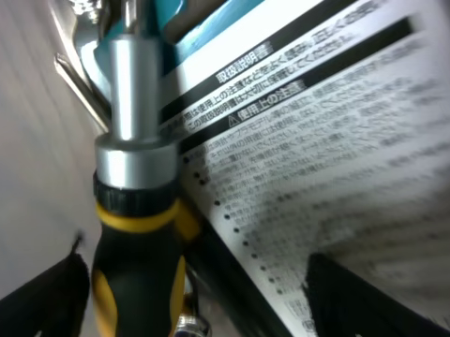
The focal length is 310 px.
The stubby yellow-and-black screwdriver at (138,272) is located 1.9cm from the end effector's fingertips.
